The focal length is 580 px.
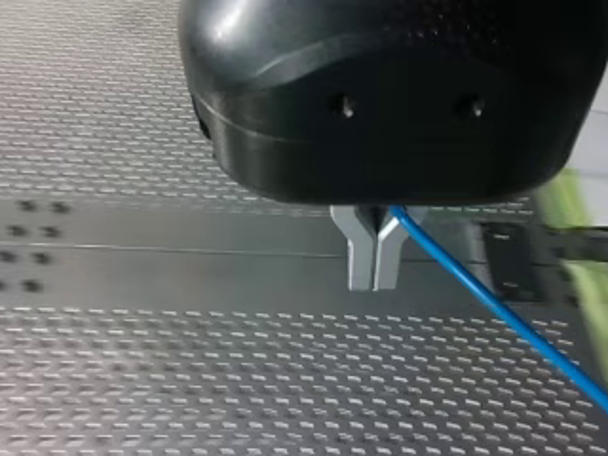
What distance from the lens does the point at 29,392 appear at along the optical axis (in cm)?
45.0

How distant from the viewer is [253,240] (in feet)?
1.85

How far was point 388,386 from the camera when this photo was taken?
0.48m

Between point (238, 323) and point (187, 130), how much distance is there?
0.26 m

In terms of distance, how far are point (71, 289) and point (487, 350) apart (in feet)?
1.22

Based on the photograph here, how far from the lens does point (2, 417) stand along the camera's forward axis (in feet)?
1.43

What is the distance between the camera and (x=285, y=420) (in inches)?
17.81

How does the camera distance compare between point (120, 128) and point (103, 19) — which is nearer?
point (120, 128)

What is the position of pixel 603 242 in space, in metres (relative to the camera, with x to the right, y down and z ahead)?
(0.320, 0.015, 0.606)

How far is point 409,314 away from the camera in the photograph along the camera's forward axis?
52.5 cm

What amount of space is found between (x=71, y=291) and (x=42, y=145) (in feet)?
0.64

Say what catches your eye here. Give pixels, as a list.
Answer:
- blue cable (512, 322)

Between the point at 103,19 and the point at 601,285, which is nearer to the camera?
the point at 601,285

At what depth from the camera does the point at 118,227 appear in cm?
56.1

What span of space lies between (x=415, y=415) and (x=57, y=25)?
0.65 meters

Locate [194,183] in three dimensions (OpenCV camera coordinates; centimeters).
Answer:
(-11.3, -4.6, 60.7)

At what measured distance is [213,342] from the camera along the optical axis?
19.30 inches

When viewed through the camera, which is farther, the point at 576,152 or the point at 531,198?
the point at 576,152
